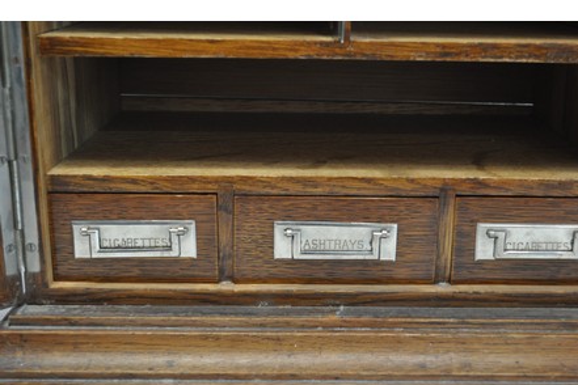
The overall length of the metal label holder at column 134, row 238 works out to 7 cm.
In this image, the depth of the vertical divider at column 226, row 232 is roughly 73 cm.
